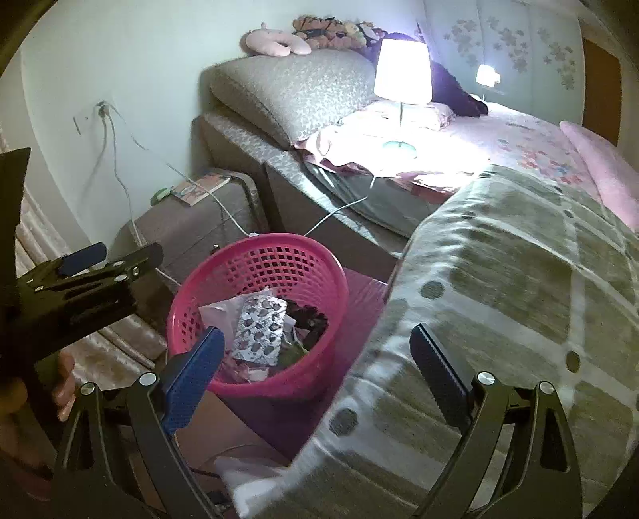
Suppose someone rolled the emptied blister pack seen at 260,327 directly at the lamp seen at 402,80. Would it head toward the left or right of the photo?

right

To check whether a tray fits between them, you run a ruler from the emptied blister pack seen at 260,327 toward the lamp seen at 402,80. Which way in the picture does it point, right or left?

right

